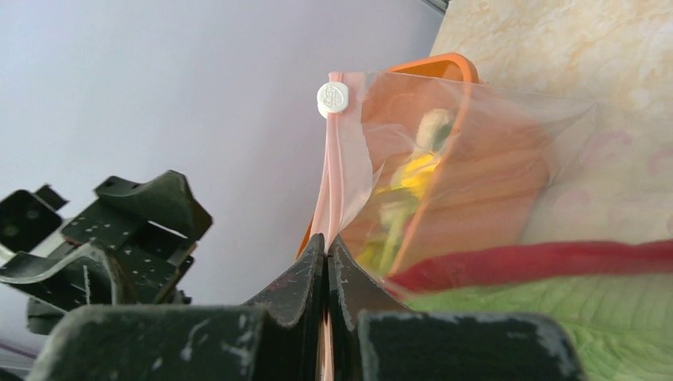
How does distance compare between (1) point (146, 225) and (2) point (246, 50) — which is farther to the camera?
(2) point (246, 50)

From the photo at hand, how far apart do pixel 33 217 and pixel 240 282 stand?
51.4 cm

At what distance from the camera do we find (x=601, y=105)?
1.217 feet

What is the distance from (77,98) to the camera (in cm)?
61.1

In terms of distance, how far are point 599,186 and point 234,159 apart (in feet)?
1.997

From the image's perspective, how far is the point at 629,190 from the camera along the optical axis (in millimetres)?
318

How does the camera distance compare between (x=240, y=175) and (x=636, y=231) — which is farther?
(x=240, y=175)

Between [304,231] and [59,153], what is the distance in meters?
0.488

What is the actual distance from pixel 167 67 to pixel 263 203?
325 millimetres

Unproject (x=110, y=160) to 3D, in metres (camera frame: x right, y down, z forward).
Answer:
(-0.427, -0.061, 0.642)

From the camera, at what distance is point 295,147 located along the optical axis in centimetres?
75.2

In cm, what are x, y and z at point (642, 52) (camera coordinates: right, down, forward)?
(31.7, -14.5, 35.2)

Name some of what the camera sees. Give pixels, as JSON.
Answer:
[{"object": "red chilli", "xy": [540, 260]}, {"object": "green leaf", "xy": [571, 317]}, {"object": "white slider", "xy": [332, 98]}]

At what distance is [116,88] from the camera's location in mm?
628

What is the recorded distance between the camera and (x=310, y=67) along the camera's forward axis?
0.738 meters

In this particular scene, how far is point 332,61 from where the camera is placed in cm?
75.1

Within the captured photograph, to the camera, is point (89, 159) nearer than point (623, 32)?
No

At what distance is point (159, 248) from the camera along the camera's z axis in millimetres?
282
